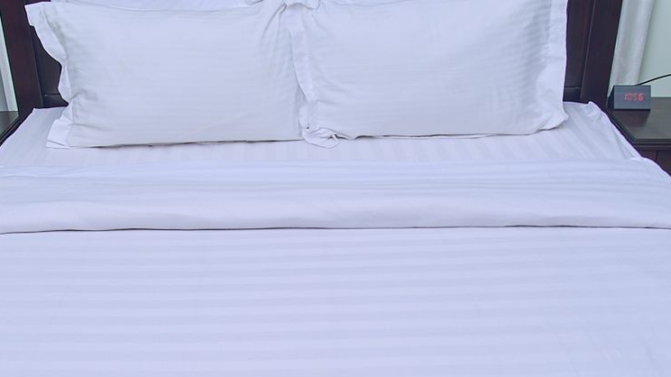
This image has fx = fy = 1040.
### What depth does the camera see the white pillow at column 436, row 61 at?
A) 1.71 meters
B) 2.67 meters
B

